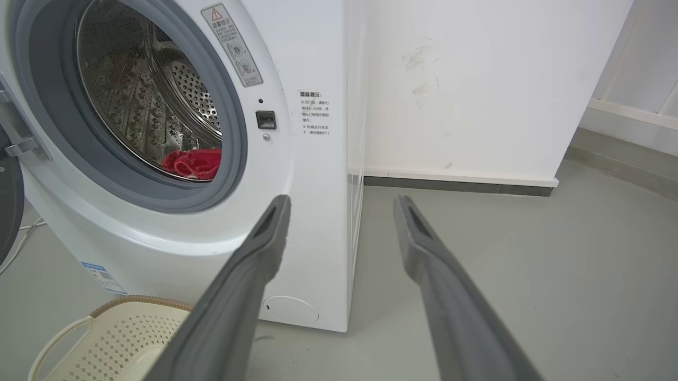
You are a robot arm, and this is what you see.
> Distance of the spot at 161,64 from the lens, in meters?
roughly 0.702 meters
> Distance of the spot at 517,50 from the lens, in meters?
roughly 0.701 meters
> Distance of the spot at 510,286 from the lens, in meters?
roughly 0.650 meters
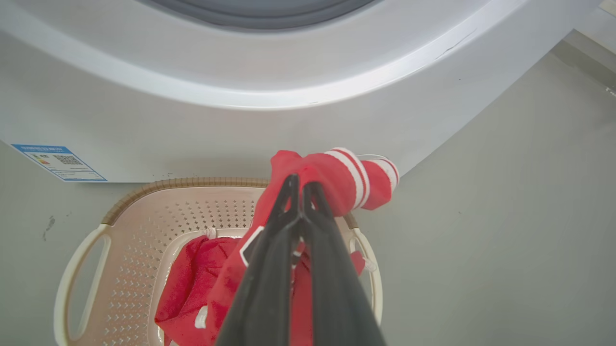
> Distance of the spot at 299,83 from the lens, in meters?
roughly 0.265 meters
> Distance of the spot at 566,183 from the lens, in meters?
roughly 0.626 meters
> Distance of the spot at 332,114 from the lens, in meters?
roughly 0.287 meters
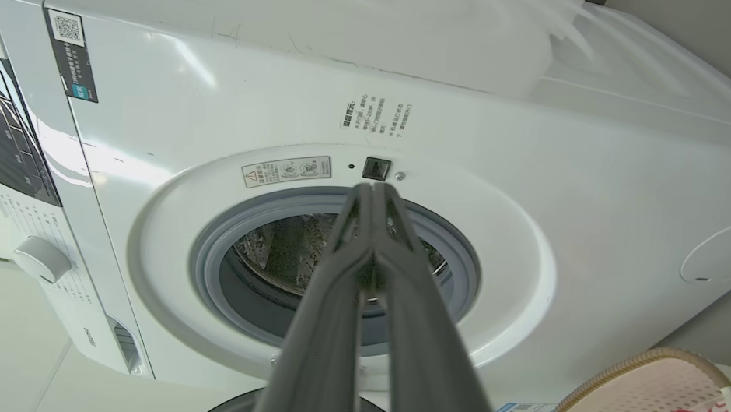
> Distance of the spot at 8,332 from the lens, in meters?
roughly 1.131 meters
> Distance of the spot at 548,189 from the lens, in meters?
roughly 0.331 meters
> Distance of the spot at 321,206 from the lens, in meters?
roughly 0.372 meters
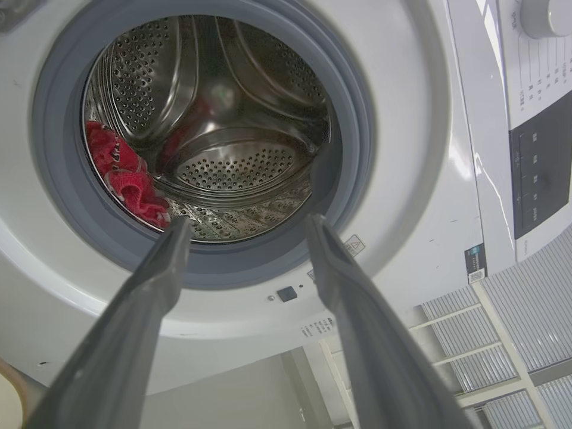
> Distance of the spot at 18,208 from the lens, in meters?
roughly 0.293 meters
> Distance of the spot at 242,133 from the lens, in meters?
roughly 0.683 meters
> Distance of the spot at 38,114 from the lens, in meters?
roughly 0.246 meters
